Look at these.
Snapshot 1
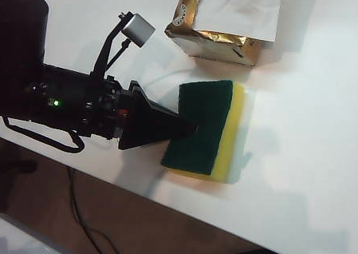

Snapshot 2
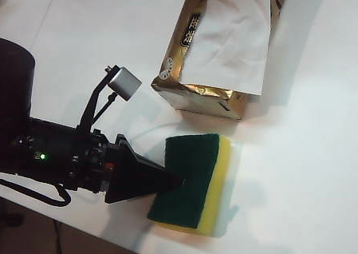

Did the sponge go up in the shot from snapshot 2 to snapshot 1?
yes

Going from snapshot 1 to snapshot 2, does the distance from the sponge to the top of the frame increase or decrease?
increase

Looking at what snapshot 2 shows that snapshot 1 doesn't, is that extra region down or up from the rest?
up

